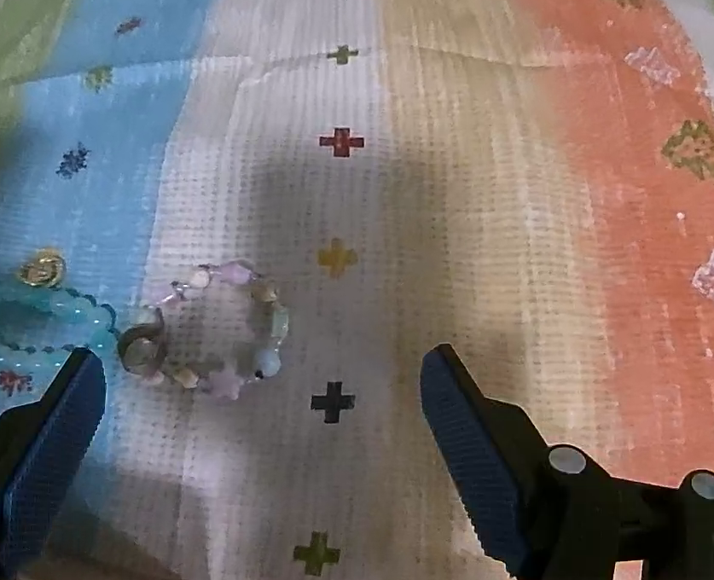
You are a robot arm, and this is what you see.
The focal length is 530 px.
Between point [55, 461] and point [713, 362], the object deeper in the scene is point [713, 362].
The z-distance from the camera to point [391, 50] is 25 cm.
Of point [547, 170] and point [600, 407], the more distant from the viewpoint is point [547, 170].
